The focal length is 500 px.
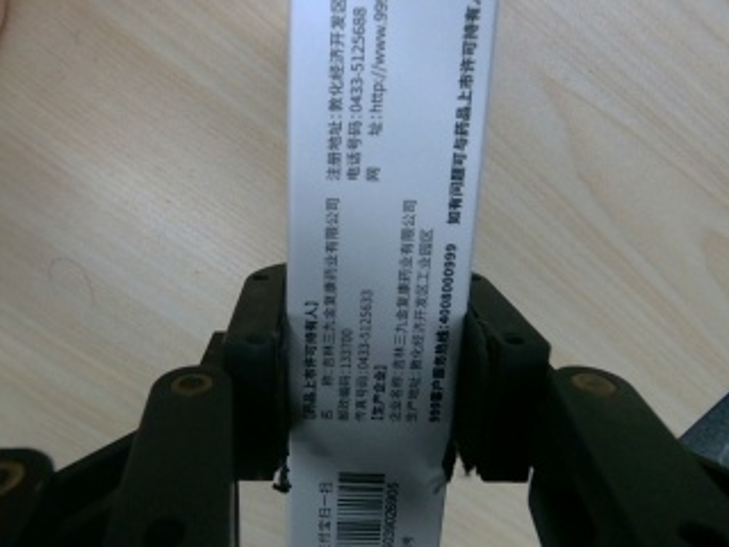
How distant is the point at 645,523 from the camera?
50 millimetres

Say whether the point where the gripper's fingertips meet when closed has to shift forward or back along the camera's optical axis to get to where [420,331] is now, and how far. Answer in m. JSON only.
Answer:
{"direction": "back", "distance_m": 0.028}

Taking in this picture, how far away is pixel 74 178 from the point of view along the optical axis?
16.9cm

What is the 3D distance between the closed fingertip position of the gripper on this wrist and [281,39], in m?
0.10

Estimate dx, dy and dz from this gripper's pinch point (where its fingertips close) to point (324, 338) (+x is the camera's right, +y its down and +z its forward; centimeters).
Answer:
(-0.5, 0.3, -2.9)

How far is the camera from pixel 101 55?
15.8 cm

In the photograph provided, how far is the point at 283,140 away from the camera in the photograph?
6.79 inches

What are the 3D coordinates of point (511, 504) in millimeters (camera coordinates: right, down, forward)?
(63, 100, 220)

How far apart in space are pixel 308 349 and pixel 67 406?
6.54 inches

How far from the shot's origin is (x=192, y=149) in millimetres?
170

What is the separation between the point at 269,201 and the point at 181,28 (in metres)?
0.06

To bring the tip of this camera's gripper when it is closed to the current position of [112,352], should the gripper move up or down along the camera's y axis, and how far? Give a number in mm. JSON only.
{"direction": "down", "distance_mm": 23}

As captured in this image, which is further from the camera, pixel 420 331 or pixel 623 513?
pixel 420 331

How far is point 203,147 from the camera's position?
6.71 inches

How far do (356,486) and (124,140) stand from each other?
5.59 inches

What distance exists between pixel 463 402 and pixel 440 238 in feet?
0.09

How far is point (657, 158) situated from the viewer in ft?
0.61

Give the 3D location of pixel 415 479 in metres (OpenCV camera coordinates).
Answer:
(0.009, 0.038, 0.091)

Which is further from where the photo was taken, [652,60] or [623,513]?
[652,60]

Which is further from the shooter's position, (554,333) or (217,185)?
(554,333)

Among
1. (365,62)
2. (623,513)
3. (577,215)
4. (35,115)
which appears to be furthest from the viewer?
(577,215)

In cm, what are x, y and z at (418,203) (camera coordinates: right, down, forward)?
(0.8, -1.1, 7.9)

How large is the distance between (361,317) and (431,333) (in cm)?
1.2

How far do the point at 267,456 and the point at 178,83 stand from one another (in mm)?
137

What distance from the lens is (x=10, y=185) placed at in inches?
6.59

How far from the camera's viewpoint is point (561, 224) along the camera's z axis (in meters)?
0.19

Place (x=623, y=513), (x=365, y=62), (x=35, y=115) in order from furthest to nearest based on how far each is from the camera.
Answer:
(x=35, y=115), (x=365, y=62), (x=623, y=513)
